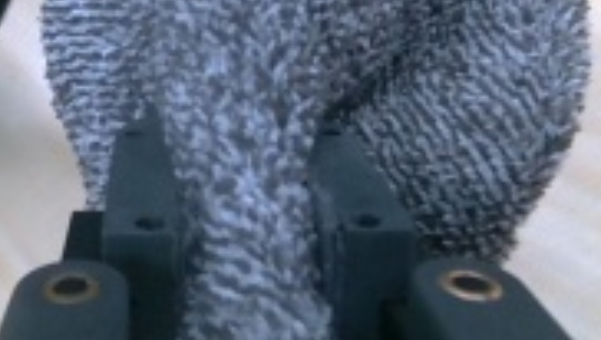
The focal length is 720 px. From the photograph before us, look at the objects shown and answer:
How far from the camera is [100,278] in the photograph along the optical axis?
69mm

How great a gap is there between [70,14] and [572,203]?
0.136m

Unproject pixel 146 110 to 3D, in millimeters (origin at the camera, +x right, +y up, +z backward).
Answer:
(-22, 9, -101)

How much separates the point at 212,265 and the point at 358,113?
0.152 feet

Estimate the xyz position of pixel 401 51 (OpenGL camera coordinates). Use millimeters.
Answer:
(16, 19, -119)

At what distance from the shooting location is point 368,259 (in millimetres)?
79

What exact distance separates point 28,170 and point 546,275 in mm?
142

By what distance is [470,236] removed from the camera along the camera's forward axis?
117 millimetres

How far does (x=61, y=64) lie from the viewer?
0.124 metres

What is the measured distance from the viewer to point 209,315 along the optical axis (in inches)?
3.08

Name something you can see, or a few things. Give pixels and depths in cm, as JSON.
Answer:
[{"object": "grey cloth", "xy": [341, 18], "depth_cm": 10.4}]

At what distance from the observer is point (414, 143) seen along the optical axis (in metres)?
0.120

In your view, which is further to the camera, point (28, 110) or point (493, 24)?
point (28, 110)

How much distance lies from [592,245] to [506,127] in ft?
0.274

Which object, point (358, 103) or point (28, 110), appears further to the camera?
point (28, 110)

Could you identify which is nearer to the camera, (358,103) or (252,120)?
(252,120)

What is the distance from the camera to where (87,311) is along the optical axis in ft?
0.211

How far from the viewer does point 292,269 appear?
8.3 centimetres
